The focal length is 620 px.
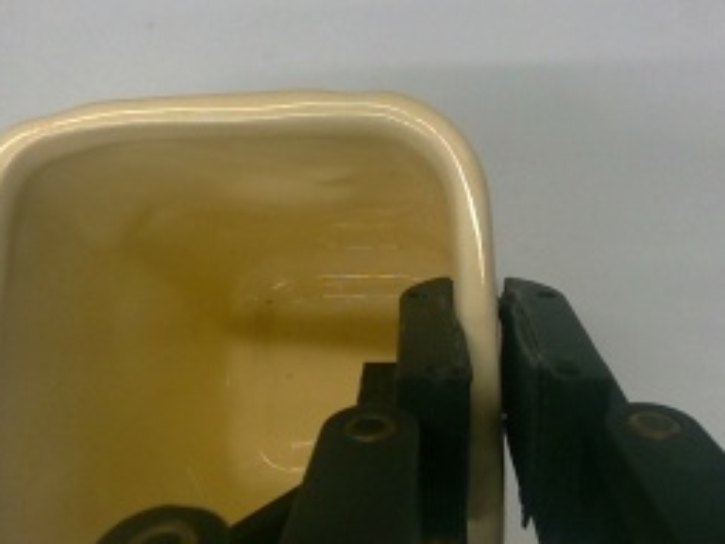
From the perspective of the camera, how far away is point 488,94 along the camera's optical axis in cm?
21.1

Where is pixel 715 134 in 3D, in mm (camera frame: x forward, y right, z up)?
(186, 112, 44)

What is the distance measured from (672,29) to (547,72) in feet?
0.136

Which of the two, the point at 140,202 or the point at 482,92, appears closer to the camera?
the point at 140,202

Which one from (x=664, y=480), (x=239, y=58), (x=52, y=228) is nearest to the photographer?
(x=664, y=480)

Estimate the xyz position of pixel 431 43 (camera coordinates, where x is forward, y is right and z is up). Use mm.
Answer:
(219, 25, 81)

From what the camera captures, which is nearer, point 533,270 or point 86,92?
point 533,270

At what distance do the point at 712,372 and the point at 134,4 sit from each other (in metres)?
0.257

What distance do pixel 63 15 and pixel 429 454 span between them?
0.270m

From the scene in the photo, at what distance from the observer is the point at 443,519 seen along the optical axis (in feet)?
0.250

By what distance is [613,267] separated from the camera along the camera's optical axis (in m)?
0.193

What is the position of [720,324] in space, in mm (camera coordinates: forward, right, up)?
(181, 112, -16)

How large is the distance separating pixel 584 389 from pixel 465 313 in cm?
2.2

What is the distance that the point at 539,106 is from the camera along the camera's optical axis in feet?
0.672

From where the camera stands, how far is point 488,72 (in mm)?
212

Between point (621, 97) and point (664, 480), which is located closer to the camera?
point (664, 480)

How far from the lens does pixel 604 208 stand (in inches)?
7.68

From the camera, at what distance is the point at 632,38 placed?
197 mm

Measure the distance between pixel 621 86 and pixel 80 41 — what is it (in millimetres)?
215

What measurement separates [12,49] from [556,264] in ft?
0.801

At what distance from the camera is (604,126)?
0.647 feet

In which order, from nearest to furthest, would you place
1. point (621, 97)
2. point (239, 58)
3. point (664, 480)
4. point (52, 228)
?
1. point (664, 480)
2. point (52, 228)
3. point (621, 97)
4. point (239, 58)

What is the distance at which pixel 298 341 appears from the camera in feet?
0.587
